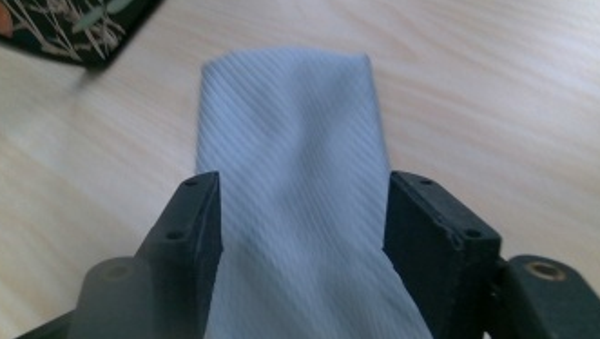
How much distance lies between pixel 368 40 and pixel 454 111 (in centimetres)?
5.3

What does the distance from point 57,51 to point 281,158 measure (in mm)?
101

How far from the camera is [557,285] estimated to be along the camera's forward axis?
0.208 feet

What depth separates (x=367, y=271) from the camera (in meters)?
0.11

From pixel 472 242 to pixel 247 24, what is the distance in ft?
0.53

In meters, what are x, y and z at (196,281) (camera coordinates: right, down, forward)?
(-0.018, 0.020, 0.069)

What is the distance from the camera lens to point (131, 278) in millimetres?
61

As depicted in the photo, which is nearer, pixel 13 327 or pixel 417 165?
pixel 13 327

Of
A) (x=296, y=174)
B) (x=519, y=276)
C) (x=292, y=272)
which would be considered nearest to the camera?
(x=519, y=276)

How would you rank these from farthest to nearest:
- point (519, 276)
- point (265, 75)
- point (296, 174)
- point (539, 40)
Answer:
point (539, 40), point (265, 75), point (296, 174), point (519, 276)

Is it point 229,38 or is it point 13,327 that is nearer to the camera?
point 13,327

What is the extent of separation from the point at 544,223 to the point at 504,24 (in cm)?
10.3

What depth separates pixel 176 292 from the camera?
0.222 ft

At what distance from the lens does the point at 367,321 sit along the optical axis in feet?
0.34

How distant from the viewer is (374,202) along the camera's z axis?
0.13 meters

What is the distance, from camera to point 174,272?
6.7cm

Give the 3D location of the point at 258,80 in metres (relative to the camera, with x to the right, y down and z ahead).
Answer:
(-0.018, -0.038, 0.169)

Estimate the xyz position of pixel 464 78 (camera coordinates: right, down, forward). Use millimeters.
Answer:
(72, -40, 179)

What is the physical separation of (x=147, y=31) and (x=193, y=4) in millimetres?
28

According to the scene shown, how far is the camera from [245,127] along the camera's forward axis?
157 millimetres

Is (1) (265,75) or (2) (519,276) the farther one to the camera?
(1) (265,75)

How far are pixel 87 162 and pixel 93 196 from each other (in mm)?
17

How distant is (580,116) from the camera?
17.0 cm
